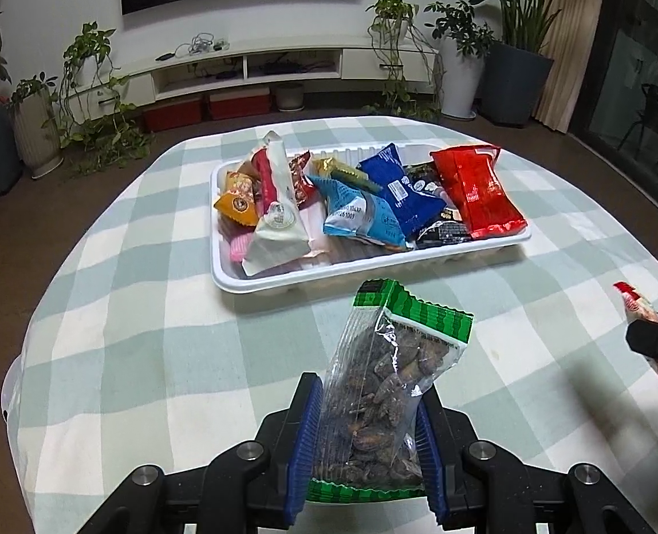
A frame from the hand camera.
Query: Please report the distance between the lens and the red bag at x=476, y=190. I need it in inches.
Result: 12.6 inches.
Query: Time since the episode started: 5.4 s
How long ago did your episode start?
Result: The episode started 5.4 s ago.
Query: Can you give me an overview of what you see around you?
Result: My gripper is holding a clear packet with green ends and brown pieces inside, above a table covered with a checked cloth. A white tray of colourful snack packets sits on the table, and another dark gripper tip with a small packet shows at the right edge. Behind the table there are potted plants and a low white cabinet against the wall.
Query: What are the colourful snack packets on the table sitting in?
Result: A white tray
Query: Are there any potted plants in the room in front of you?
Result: Yes, several
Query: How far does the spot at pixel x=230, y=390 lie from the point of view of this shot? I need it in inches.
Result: 8.3 inches.
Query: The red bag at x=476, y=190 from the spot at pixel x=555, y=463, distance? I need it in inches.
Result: 10.0 inches.
